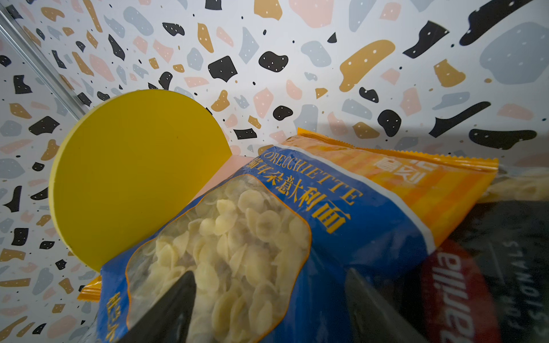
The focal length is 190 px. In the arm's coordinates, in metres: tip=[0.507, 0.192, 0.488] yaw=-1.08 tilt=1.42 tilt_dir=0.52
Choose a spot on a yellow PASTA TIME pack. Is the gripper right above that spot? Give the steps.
Yellow PASTA TIME pack: pixel (326, 206)
Where the gripper would land: (276, 298)
Offset right in the image ≈ 0.039 m
Offset up in the image ≈ 0.045 m
Image right, in the arm's axes = (cos(yaw), sin(yaw)) = (cos(-1.08), sin(-1.08)) = (0.471, -0.882)
Image up, in the arm's axes = (-sin(yaw), cos(yaw)) = (0.882, 0.471)
Move = offset right * image right + offset up * image up = 0.039 * (0.471, -0.882) + 0.045 * (0.882, 0.471) = (0.058, -0.013) m
New position = tip + move = (0.507, 0.192) + (0.058, -0.013) = (0.565, 0.179) m
Length of the move = sqrt(0.058^2 + (-0.013)^2) = 0.059 m
Lined up (within 0.02 m)? 0.059 >= 0.02, so no
